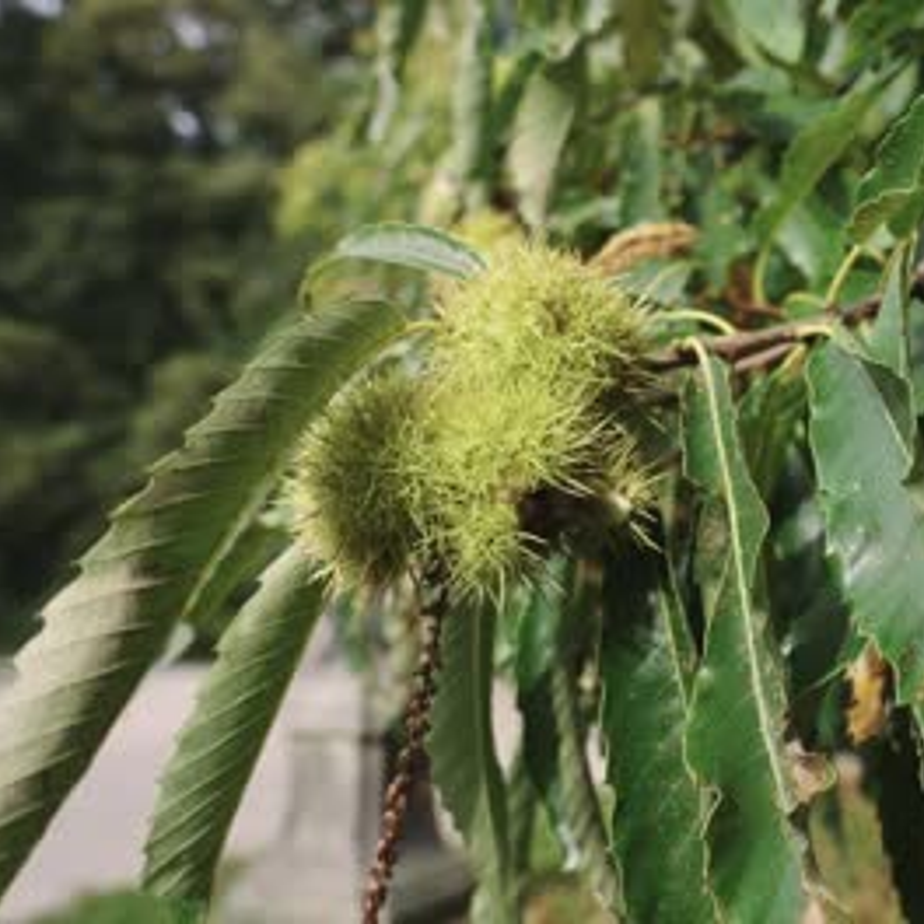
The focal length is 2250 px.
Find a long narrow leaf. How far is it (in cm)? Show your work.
Position in the image: (229, 733)
Edges: (162, 894), (299, 551)
Span in pixels = √((299 - 162)² + (894 - 551)²) = 369 px
Physical span ≈ 9.0 cm
Depth = focal length × physical span / span in pixels = 2250 × 9.0 / 369 = 54.9 cm
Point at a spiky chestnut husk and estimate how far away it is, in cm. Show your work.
Position in the image: (484, 432)
Edges: (334, 568), (631, 306)
Span in pixels = √((631 - 334)² + (568 - 306)²) = 396 px
Physical span ≈ 9.4 cm
Depth = focal length × physical span / span in pixels = 2250 × 9.4 / 396 = 53.4 cm
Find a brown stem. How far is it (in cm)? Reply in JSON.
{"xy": [855, 313], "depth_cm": 56.8}
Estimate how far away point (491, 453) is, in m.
0.515
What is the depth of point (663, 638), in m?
0.541
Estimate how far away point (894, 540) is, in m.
0.480
